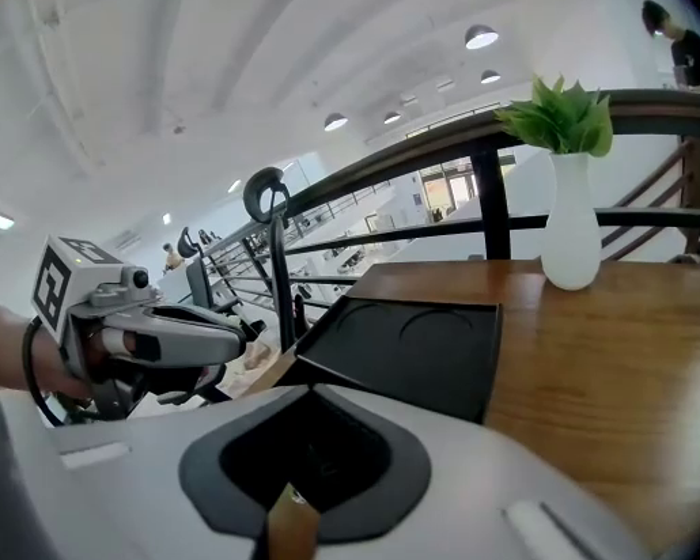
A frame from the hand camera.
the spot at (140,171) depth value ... 99in
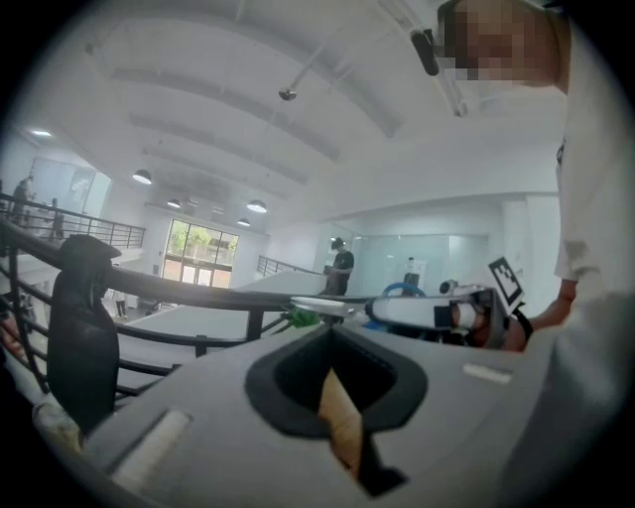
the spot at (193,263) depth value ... 211in
